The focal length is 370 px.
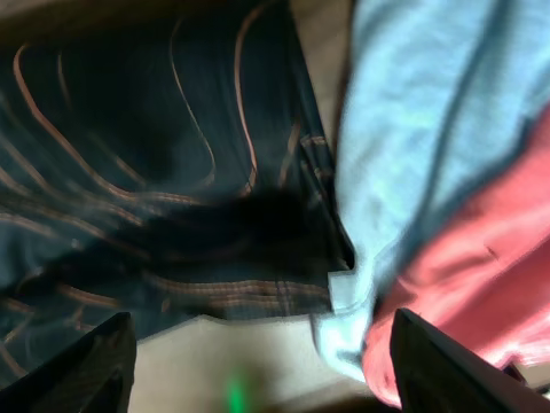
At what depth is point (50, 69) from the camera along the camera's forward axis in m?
0.113

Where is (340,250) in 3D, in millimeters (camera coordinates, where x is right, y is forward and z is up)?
(28, 160, -19)

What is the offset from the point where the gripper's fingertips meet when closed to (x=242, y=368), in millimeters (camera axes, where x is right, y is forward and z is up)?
(-15, 123, -61)

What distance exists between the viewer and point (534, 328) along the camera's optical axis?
189mm

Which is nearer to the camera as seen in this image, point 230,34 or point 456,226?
point 230,34

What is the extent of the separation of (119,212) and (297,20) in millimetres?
95

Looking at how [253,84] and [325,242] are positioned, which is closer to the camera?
[253,84]

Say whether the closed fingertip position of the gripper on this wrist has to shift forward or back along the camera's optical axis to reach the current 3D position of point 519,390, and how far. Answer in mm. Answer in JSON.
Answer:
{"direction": "back", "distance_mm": 38}

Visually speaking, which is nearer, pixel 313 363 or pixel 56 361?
pixel 56 361

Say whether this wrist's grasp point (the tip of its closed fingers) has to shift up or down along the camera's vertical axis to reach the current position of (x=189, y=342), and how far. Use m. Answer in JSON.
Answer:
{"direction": "down", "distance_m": 0.038}

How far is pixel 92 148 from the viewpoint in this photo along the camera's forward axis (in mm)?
126

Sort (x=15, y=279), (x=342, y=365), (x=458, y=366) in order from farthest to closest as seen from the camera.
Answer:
(x=342, y=365) → (x=15, y=279) → (x=458, y=366)

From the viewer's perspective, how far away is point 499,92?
127 millimetres

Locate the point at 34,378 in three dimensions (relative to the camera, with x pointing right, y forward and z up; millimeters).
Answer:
(-42, 62, -30)

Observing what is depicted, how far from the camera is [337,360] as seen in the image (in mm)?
210

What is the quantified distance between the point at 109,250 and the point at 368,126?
0.375 feet

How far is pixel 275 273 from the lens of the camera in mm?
151

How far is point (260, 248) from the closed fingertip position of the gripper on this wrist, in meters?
0.060

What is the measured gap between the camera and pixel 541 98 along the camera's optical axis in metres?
0.128

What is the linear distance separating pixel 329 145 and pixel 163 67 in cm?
6.7

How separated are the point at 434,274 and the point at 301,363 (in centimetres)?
10.2

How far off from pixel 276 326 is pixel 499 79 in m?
0.150

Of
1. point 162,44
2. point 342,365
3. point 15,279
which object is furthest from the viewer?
point 342,365

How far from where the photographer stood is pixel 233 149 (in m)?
0.132

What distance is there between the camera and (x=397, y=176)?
0.152m

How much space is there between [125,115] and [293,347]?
0.512 ft

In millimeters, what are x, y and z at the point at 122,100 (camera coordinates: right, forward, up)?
(-50, 119, 35)
